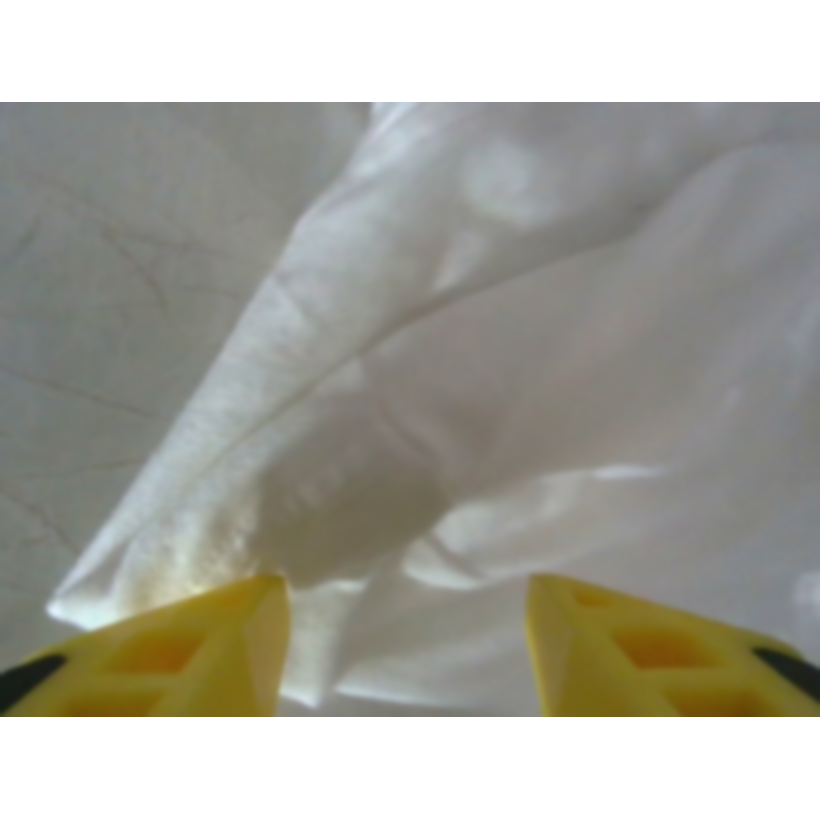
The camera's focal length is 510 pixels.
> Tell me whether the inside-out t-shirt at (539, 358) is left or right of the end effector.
right
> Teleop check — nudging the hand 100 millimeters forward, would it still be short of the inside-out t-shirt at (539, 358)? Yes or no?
No.
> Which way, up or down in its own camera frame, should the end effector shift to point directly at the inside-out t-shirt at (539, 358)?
up
